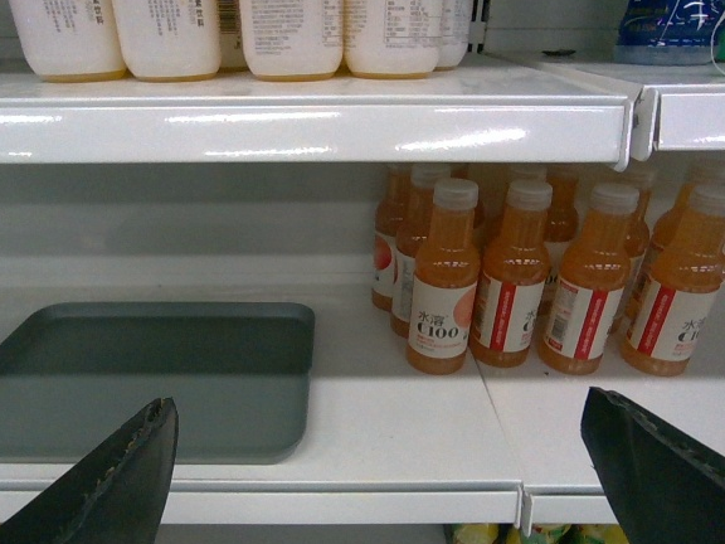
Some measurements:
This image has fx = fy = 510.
does the tray at (253,417) fall within 90 cm of gripper tips
[A] No
[B] Yes
=> B
Along the tool's up/down axis, how far is the shelf lip at (488,111) from the gripper's pointing line?
[A] 2.3 cm up
[B] 2.3 cm down
=> A
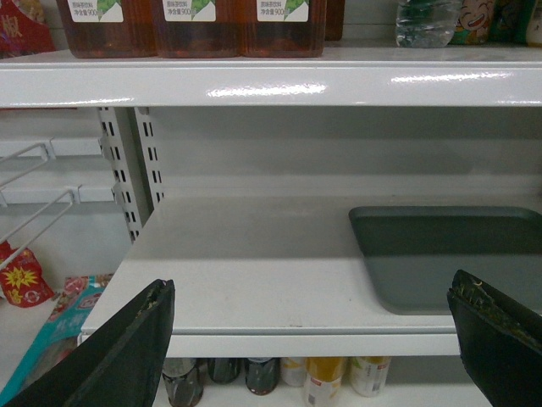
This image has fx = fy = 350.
does the shelf lip at (386,75) fall within 10 cm of gripper tips
[A] Yes
[B] No
=> B
